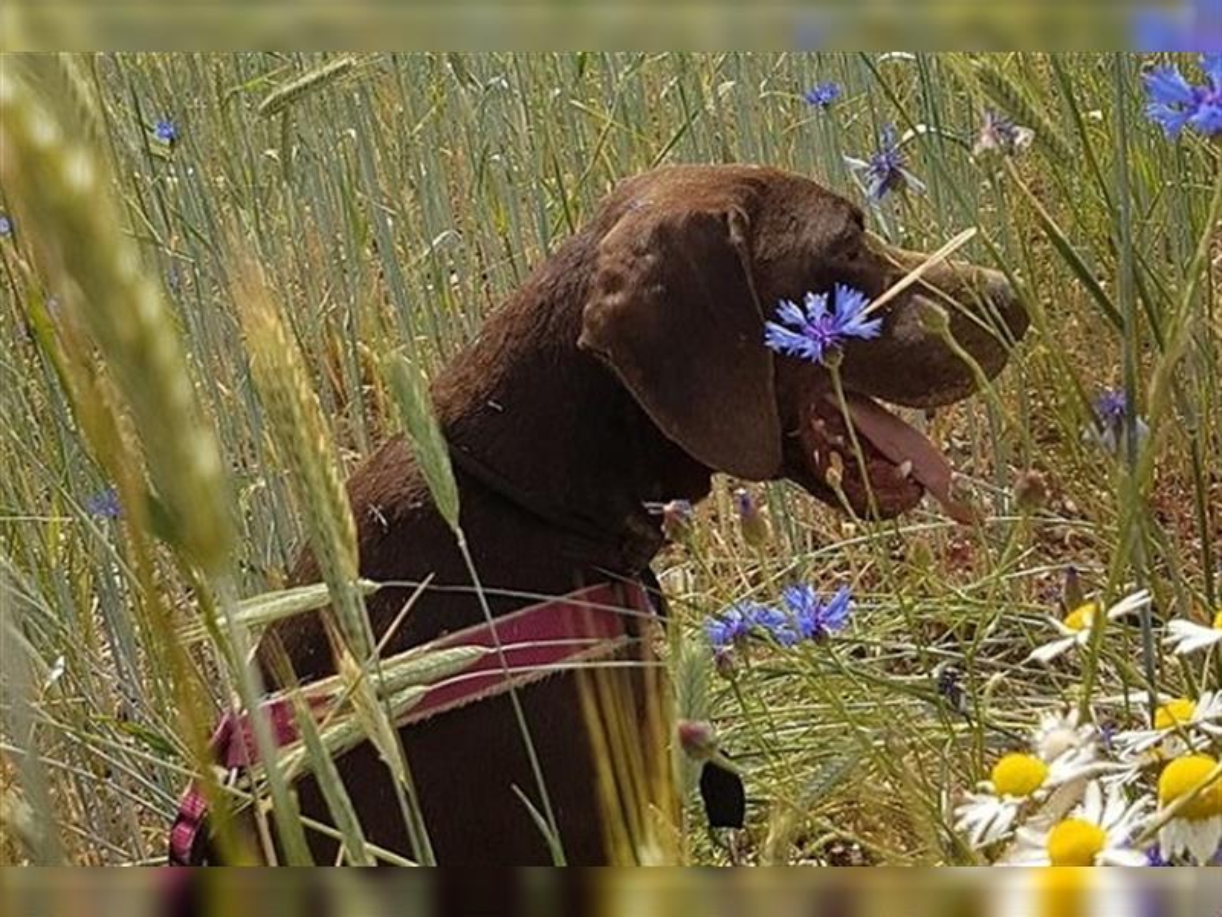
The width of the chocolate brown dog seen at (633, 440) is 0.27 m.
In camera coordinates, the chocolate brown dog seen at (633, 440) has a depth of 1.57 m.
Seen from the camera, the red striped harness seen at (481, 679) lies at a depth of 1.47 m.
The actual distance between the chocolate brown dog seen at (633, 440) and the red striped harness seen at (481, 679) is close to 0.19 m.
